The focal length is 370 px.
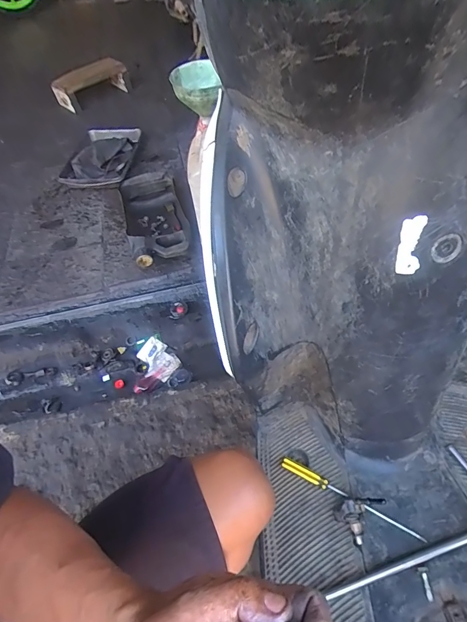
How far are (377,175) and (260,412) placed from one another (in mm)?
393

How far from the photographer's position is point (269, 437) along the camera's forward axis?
0.553 m

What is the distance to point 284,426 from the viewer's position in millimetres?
562

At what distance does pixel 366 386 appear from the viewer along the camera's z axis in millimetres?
424

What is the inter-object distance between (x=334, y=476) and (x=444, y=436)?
170mm

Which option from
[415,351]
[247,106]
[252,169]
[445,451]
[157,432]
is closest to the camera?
[247,106]

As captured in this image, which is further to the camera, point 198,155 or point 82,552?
point 198,155

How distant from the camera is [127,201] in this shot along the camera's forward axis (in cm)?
120.4

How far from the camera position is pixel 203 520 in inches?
15.65

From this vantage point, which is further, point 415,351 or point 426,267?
point 415,351

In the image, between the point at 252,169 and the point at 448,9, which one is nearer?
the point at 448,9

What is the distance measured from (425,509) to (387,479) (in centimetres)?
5.2

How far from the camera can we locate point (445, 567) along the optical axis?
0.419 meters

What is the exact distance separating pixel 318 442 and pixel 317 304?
0.250 meters

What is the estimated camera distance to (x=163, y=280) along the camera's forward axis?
104.5 cm

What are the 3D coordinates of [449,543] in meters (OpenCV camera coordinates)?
(0.253, 0.273, 0.429)

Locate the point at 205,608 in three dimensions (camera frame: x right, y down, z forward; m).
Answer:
(-0.017, 0.177, 0.217)

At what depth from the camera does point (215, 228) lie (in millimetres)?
320

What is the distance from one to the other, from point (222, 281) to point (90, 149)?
1.258m

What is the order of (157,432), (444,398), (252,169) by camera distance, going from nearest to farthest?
(252,169), (444,398), (157,432)

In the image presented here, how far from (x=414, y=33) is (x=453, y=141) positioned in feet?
0.292

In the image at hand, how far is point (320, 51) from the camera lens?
202mm

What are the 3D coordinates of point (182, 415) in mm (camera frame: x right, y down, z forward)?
(-114, 236, 824)
